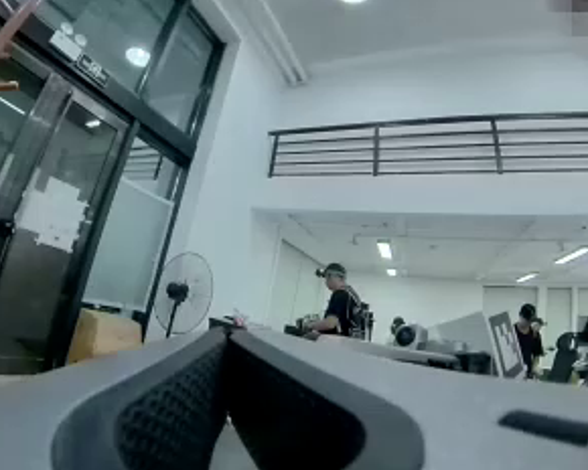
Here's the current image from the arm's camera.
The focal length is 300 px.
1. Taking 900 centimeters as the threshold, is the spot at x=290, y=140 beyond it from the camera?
nope
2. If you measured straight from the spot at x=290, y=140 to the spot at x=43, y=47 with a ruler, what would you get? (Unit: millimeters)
roughly 3375 millimeters
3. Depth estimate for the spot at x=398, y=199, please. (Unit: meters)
roughly 3.601 meters
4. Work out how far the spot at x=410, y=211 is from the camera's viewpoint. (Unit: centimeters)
roughly 351.3 centimeters
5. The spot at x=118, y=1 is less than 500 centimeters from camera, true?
yep
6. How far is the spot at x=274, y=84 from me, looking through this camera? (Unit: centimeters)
roughly 454.6 centimeters
